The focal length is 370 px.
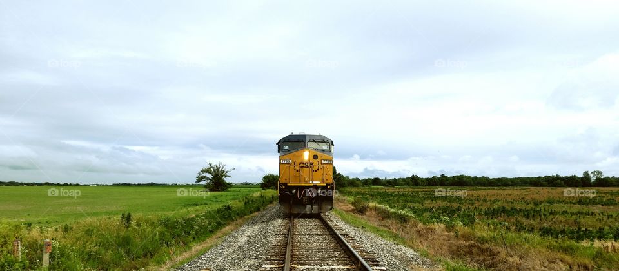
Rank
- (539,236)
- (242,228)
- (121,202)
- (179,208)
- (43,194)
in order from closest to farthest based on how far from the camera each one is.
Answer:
(539,236), (242,228), (179,208), (121,202), (43,194)

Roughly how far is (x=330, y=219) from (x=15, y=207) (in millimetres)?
27769

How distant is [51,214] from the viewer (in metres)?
24.9

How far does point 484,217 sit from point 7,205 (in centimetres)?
3774

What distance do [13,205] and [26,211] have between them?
6.32 m

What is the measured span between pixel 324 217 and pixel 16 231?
12.5 m

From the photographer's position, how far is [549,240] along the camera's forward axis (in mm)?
12047

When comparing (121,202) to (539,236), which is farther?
(121,202)

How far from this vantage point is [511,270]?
9016 millimetres

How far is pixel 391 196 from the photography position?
4991 cm

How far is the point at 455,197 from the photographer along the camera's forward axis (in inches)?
1938

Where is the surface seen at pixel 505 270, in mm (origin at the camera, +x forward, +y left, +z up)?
(9141, -4862, -3345)

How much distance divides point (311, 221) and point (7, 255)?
36.9 feet

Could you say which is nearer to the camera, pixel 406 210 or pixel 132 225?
pixel 132 225

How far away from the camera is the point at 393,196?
4991cm

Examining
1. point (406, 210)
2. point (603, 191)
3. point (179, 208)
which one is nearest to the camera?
point (406, 210)

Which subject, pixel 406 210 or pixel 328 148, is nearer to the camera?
pixel 328 148

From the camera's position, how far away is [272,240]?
11.8m

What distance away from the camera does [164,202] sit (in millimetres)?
37094

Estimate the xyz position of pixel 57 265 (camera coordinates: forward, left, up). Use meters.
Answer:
(9.19, 6.28, -3.23)

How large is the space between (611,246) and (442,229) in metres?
5.52

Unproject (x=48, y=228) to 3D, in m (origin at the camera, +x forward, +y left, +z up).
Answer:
(13.20, 9.32, -3.33)

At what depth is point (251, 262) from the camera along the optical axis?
29.7 ft
